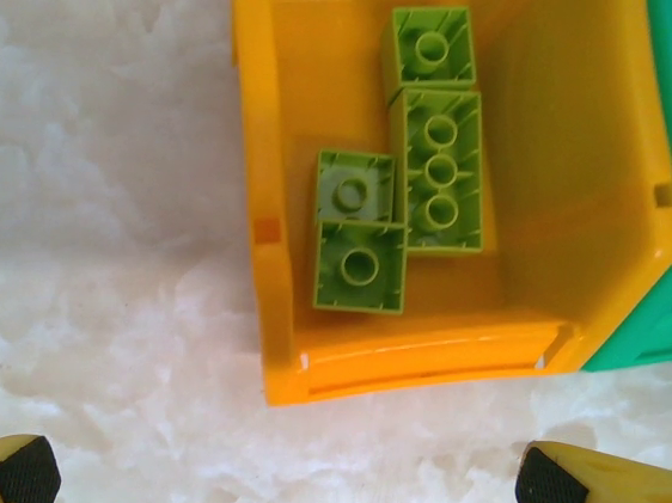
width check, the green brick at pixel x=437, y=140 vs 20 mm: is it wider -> yes
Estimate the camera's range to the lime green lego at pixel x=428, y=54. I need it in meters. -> 0.19
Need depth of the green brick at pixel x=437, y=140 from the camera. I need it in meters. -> 0.19
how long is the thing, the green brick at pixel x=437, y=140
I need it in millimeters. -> 64
